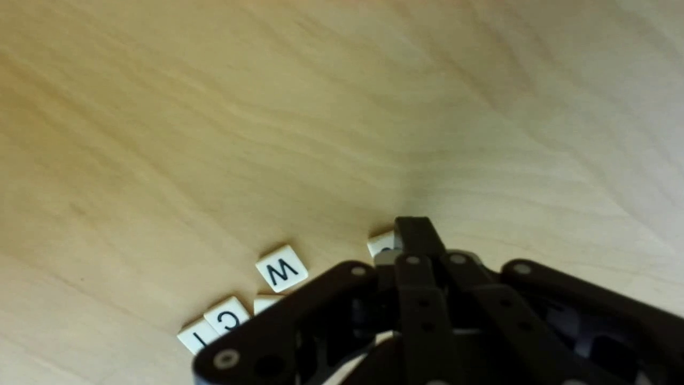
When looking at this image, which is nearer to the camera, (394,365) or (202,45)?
(394,365)

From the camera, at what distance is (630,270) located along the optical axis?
18.1cm

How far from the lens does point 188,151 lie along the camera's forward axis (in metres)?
0.168

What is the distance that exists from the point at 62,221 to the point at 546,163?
0.218 m

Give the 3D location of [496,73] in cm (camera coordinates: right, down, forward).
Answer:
(6.0, -4.7, 15.3)

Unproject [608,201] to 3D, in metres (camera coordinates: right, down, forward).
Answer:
(0.115, 0.003, 0.170)

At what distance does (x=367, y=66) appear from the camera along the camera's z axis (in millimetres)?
154

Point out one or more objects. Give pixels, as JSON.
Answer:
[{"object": "tile", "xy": [381, 244]}]

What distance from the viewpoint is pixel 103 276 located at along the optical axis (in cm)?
19.1

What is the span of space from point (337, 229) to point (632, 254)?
0.439ft

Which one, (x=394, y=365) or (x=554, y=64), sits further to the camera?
(x=554, y=64)

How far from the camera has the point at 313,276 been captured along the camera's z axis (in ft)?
0.614

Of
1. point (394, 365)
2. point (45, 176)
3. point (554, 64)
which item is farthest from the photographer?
point (45, 176)

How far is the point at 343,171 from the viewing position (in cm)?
16.9

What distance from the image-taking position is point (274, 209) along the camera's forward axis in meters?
0.176

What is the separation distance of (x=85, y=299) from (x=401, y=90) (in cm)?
18.3

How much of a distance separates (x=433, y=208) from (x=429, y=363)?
4.12 inches

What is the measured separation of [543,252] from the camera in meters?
0.179
